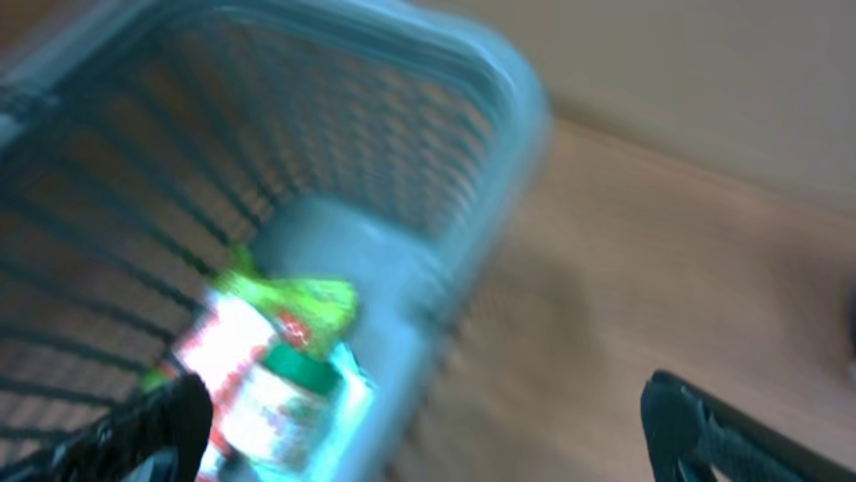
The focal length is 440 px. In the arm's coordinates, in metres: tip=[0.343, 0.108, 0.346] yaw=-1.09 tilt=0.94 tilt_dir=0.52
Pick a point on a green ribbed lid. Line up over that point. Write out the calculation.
Green ribbed lid: pixel (310, 372)
Going straight down, the gripper lands at: (446, 454)
Offset right in the image: about -0.107 m
Offset up in the image: about 0.055 m
Image right, in the arm's axes = (cos(yaw), sin(yaw)) = (cos(-1.09), sin(-1.09)) = (0.462, -0.887)
Image up, in the arm's axes = (-sin(yaw), cos(yaw)) = (0.887, 0.462)
Move = offset right * image right + offset up * image up = -0.107 * (0.462, -0.887) + 0.055 * (0.887, 0.462) = (-0.001, 0.120) m
Target = tip + move = (0.343, 0.108) + (-0.001, 0.120) = (0.342, 0.228) m
Length of the move = sqrt((-0.001)^2 + 0.120^2) = 0.120 m
Already lined up (within 0.02 m)? 0.120 >= 0.02, so no
